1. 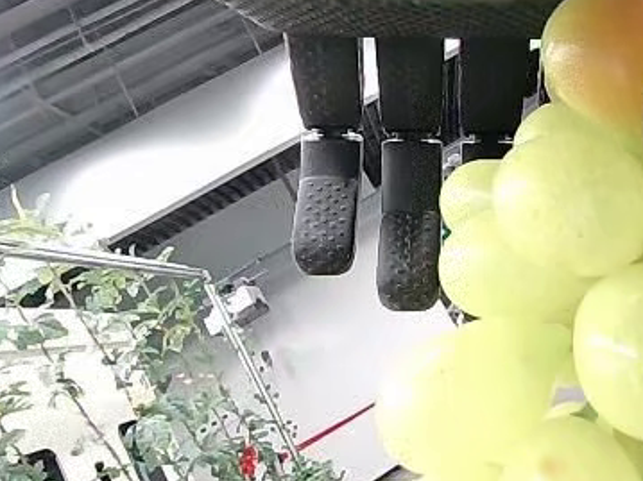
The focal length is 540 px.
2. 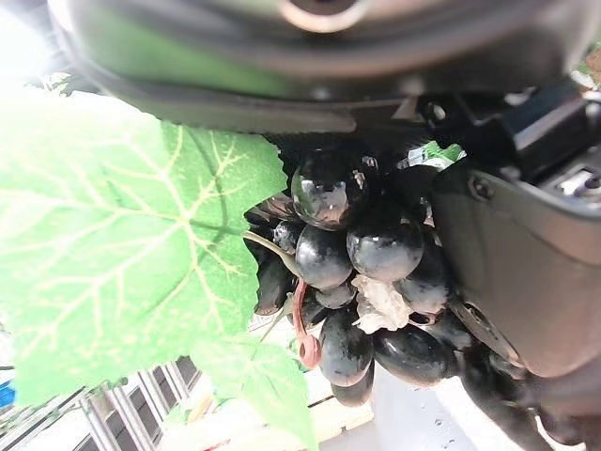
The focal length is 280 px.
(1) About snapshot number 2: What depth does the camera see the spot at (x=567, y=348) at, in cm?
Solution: Approx. 6.8 cm
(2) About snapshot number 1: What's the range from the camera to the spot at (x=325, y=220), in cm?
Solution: Approx. 14.6 cm
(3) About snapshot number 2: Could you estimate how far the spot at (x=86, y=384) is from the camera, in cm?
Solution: Approx. 6.5 cm
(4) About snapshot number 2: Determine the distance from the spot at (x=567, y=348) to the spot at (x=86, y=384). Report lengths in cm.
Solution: Approx. 11.3 cm
